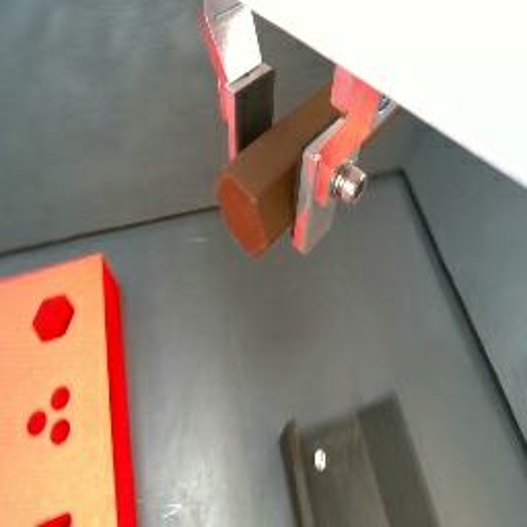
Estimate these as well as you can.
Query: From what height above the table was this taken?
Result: About 0.321 m.
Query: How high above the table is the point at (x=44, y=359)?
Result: About 0.050 m.
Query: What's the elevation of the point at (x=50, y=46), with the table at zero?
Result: About 0.117 m.
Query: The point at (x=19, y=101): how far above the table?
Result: About 0.091 m.
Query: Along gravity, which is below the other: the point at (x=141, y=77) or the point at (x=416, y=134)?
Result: The point at (x=416, y=134).
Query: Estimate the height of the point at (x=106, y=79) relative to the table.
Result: About 0.096 m.
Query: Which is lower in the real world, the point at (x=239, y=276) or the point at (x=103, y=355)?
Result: The point at (x=239, y=276).
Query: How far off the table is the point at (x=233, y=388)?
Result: About 0.000 m.
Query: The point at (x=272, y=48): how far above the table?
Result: About 0.101 m.
